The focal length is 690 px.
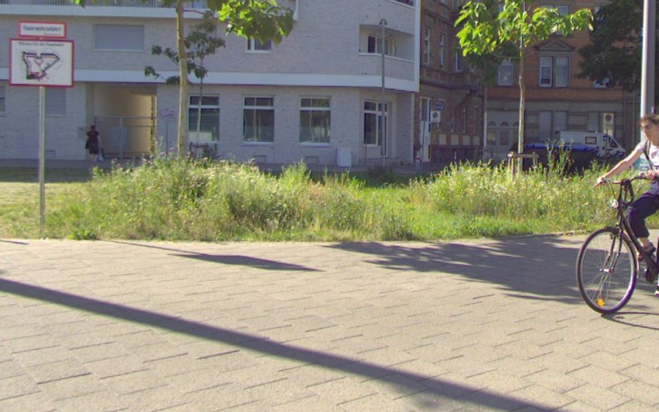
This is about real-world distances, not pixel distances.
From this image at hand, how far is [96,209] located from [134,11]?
25414 millimetres

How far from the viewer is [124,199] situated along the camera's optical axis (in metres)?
9.40

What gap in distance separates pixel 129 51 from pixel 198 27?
11673 millimetres

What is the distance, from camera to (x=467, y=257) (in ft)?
26.1

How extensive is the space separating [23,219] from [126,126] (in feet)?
88.6

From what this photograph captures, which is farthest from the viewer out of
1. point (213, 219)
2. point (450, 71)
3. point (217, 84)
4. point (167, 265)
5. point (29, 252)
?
point (450, 71)

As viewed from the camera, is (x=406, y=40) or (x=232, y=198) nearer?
(x=232, y=198)

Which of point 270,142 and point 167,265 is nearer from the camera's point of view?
point 167,265

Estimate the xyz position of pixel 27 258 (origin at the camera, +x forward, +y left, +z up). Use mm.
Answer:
(7370, 3026, -495)

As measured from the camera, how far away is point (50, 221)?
9602 millimetres

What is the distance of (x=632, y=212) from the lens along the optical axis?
5.82 meters

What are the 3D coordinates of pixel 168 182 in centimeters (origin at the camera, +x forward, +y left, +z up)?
(1091, 245, 35)

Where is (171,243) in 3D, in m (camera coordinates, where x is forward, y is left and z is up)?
(8.46, 1.85, -0.41)

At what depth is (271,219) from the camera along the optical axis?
10217 millimetres

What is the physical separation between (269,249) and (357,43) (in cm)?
2683

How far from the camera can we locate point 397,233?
368 inches

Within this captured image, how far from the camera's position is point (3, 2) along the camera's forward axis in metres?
33.9

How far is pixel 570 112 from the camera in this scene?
4830 centimetres

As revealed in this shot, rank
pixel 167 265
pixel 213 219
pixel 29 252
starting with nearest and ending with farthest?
1. pixel 167 265
2. pixel 29 252
3. pixel 213 219

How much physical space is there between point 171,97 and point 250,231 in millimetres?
26970

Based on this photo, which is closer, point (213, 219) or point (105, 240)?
point (105, 240)

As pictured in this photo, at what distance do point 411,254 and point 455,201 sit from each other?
5.02 metres

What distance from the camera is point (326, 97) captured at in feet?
114
